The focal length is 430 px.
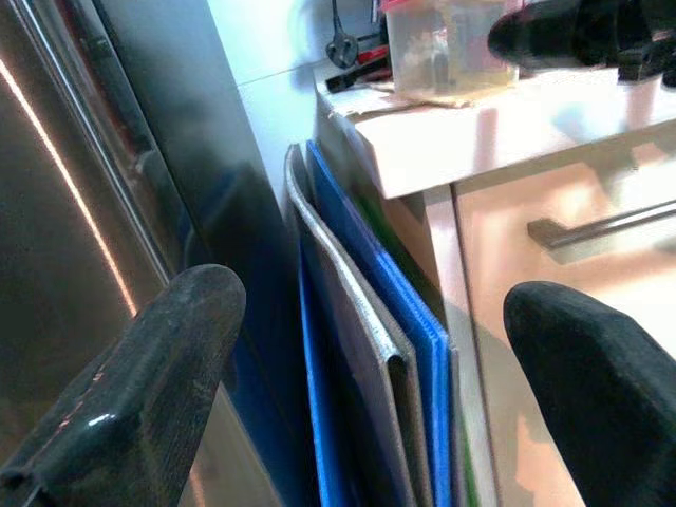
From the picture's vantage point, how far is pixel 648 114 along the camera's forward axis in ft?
0.795

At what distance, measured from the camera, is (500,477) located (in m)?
0.409

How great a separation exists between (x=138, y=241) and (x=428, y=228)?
17.8 cm

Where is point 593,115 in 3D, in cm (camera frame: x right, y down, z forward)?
(14.4, -7.9, 24.2)

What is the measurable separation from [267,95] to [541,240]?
550 millimetres

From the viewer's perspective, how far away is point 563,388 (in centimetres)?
7.8

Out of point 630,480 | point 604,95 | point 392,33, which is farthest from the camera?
point 392,33

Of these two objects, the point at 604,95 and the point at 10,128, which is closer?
the point at 10,128

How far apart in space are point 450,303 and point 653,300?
165mm

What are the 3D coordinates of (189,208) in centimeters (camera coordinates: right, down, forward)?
(-9.4, -2.8, 26.6)

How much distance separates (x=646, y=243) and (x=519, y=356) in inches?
10.78

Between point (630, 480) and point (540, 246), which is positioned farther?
point (540, 246)

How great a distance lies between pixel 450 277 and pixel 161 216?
0.630ft

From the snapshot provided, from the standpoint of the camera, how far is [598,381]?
6.8 cm

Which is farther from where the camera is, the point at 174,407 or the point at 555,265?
the point at 555,265

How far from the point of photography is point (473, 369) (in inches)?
13.43

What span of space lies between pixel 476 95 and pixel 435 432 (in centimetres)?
20.1

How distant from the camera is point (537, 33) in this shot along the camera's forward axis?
0.186 meters

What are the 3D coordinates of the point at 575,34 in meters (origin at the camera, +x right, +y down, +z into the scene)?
(0.091, -0.085, 0.163)

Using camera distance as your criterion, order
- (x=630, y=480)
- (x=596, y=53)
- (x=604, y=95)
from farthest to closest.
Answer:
(x=604, y=95) > (x=596, y=53) > (x=630, y=480)

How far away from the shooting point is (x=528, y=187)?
0.268 metres

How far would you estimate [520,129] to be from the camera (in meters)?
0.244

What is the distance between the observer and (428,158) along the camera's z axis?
0.250m
